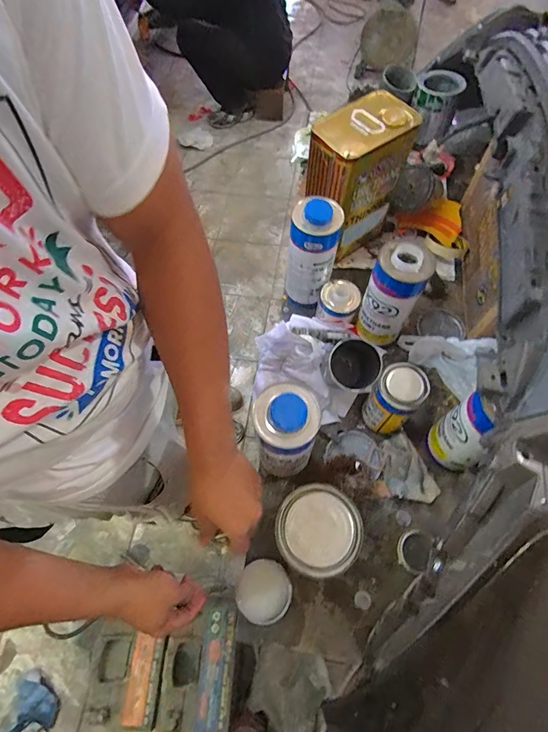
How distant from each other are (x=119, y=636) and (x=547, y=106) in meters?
1.39

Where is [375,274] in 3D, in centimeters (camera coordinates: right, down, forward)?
(15.5, -14.1, 57.8)

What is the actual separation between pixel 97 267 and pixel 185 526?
3.711 ft

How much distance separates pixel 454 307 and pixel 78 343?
2.296ft

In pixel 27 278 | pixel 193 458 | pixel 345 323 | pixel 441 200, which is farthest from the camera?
pixel 441 200

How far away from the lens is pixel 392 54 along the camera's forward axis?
222.8cm

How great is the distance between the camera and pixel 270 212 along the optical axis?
1.95 m

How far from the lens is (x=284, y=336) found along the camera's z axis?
638 mm

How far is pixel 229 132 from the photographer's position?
2.25 metres

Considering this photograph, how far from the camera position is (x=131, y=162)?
10.36 inches

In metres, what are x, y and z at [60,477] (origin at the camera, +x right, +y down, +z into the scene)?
(-0.236, 0.123, 0.416)

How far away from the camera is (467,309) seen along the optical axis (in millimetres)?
744

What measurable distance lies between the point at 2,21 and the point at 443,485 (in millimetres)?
689

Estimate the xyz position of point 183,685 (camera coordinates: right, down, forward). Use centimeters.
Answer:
(-21.1, 74.5, 87.7)

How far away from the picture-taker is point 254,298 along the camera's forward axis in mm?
1652

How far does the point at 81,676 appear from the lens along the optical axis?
1.10 metres

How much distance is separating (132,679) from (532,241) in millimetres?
1205

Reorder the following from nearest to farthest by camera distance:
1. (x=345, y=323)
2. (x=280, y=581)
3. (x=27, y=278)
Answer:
(x=27, y=278) < (x=280, y=581) < (x=345, y=323)

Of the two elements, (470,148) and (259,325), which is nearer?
(470,148)

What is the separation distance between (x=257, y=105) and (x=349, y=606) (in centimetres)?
260.6

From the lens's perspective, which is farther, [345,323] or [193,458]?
[345,323]

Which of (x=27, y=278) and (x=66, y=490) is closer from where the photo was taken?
(x=27, y=278)

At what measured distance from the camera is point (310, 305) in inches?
30.22
